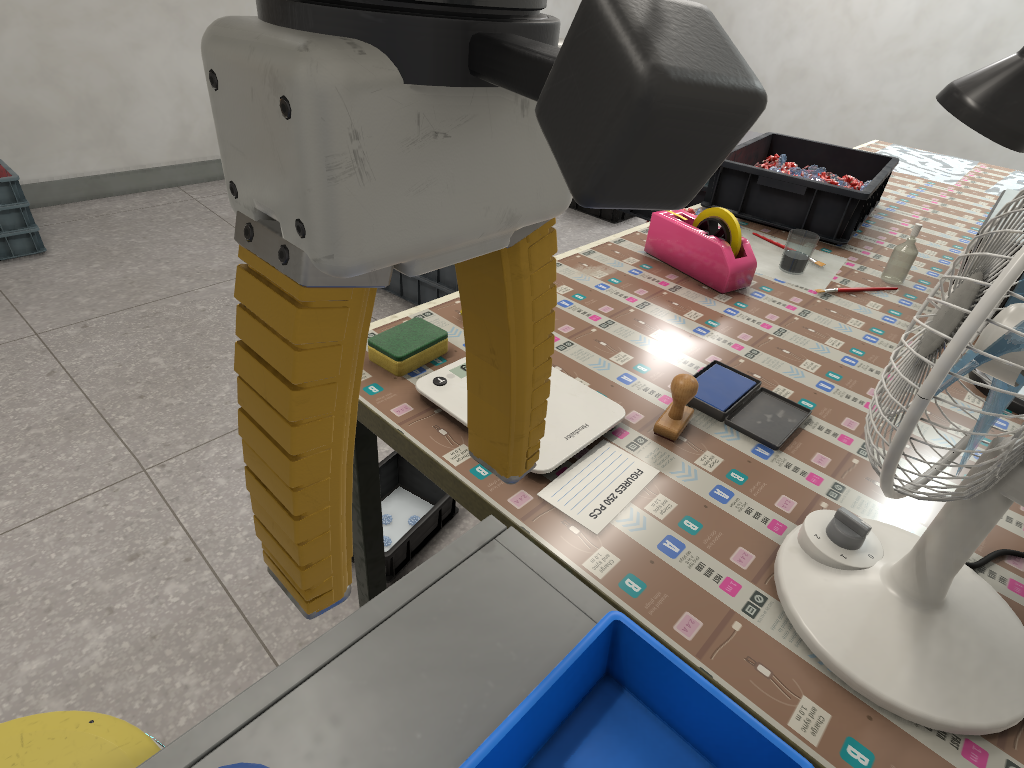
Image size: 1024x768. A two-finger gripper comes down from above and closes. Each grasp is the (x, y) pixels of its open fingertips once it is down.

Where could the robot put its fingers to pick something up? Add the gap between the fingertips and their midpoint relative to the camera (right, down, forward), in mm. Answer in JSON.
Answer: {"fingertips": [[661, 389], [702, 405]], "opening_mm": 51, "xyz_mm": [203, 16, 702]}

